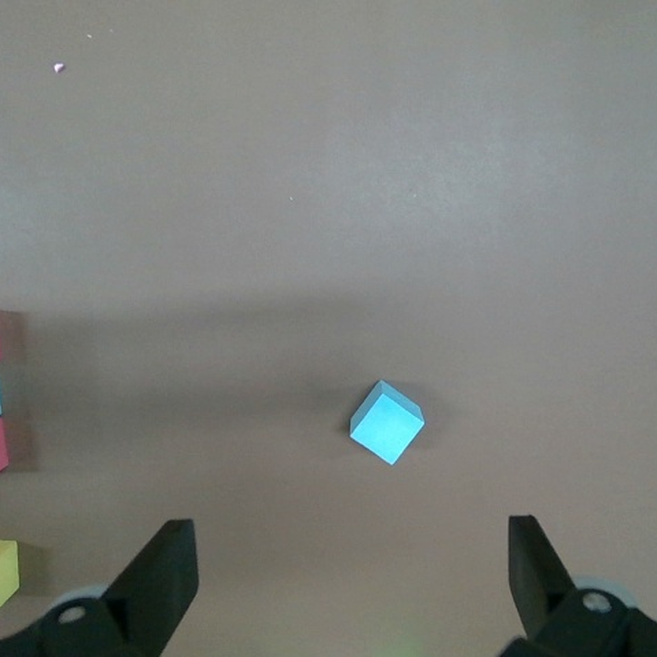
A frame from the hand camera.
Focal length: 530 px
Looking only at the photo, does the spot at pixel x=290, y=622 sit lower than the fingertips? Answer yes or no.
Yes.
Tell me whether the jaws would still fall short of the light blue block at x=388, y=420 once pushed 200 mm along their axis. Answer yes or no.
yes
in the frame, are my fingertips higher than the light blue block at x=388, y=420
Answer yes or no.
No.
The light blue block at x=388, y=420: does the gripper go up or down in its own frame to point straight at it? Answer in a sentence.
Shift down.
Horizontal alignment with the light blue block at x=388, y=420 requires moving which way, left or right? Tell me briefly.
Right for the light blue block at x=388, y=420.
